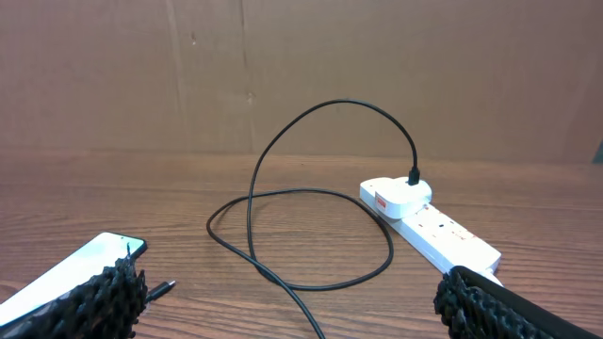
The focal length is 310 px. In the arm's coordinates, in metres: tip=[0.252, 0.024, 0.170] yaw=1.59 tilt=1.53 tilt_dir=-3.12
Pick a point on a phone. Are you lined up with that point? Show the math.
Phone: pixel (80, 268)
Where the gripper would land, going straight down: below the image
Offset right in the image ≈ -0.252 m
Offset up in the image ≈ 0.184 m
Image right, in the arm's axes = (cos(yaw), sin(yaw)) = (cos(1.59), sin(1.59)) = (-0.019, 1.000)
Image up, in the arm's axes = (-sin(yaw), cos(yaw)) = (-1.000, -0.019)
Move = offset right · image right + offset up · image up = -0.252 · (-0.019, 1.000) + 0.184 · (-1.000, -0.019) = (-0.179, -0.255) m
New position = tip + move = (0.252, 0.024) + (-0.179, -0.255) = (0.073, -0.231) m
Distance to move = √((-0.179)² + (-0.255)²) = 0.312 m
Lined up (within 0.02 m)? 0.312 ≥ 0.02, so no
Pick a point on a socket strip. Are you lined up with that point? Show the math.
Socket strip: pixel (438, 226)
Where the gripper would land, going straight down: below the image
Offset right in the image ≈ 0.164 m
Offset up in the image ≈ 0.232 m
Image right, in the arm's axes = (cos(yaw), sin(yaw)) = (cos(1.59), sin(1.59)) = (-0.019, 1.000)
Image up, in the arm's axes = (-sin(yaw), cos(yaw)) = (-1.000, -0.019)
Move = offset right · image right + offset up · image up = 0.164 · (-0.019, 1.000) + 0.232 · (-1.000, -0.019) = (-0.235, 0.160) m
New position = tip + move = (0.252, 0.024) + (-0.235, 0.160) = (0.017, 0.184) m
Distance to move = √((-0.235)² + 0.160²) = 0.284 m
Lined up (within 0.02 m)? 0.284 ≥ 0.02, so no
